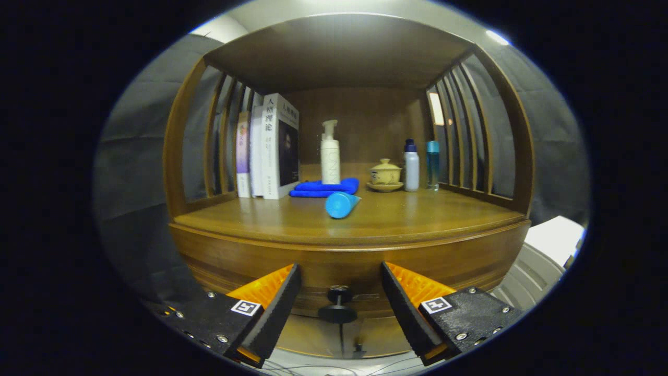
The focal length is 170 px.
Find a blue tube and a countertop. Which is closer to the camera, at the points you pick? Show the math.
Blue tube: pixel (342, 204), depth ≈ 19.8 cm
Countertop: pixel (417, 221), depth ≈ 17.5 cm
Depths: 17.5 < 19.8
Closer: countertop
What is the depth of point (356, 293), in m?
0.142
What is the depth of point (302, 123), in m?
0.471
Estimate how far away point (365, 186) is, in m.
0.486
